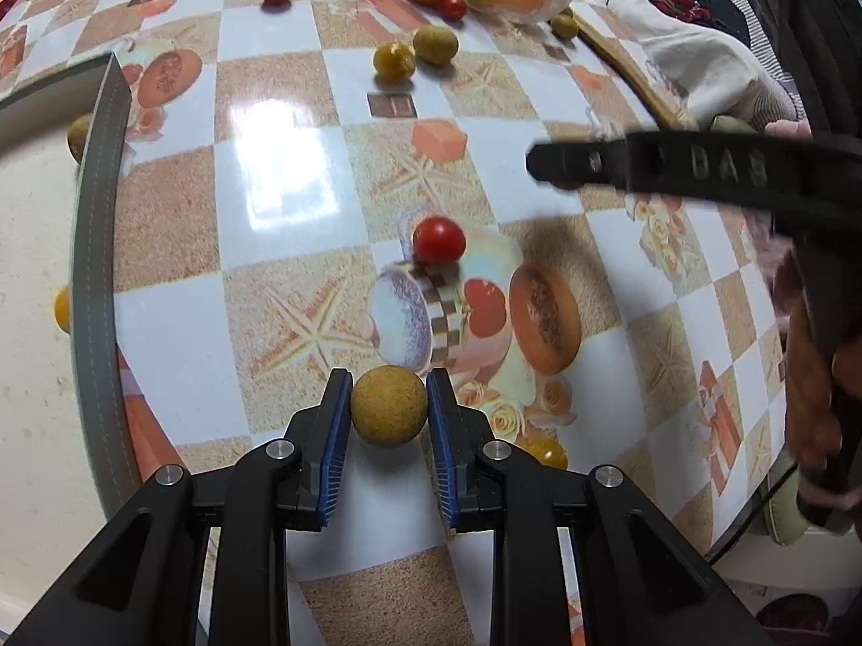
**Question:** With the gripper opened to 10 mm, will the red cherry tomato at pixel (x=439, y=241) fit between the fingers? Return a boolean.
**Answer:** false

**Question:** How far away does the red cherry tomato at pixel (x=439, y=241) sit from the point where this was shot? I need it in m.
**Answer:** approximately 0.146 m

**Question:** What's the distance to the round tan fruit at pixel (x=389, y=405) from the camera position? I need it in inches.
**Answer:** approximately 4.1 in

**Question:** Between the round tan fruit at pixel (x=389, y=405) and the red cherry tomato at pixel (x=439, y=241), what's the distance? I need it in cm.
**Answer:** approximately 7.0 cm

